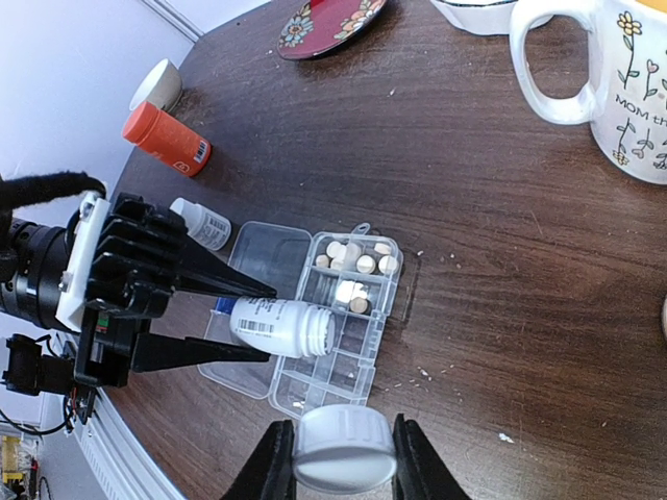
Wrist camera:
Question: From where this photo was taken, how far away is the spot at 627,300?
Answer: The range from the camera to the spot at 627,300 is 144 mm.

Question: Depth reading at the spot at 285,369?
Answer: From the lens, the spot at 285,369 is about 237 mm away.

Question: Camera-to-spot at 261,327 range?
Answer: The spot at 261,327 has a depth from the camera of 184 mm.

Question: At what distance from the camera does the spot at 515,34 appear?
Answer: In camera coordinates, the spot at 515,34 has a depth of 134 mm.

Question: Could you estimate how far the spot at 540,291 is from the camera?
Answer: Seen from the camera, the spot at 540,291 lies at a depth of 175 mm.

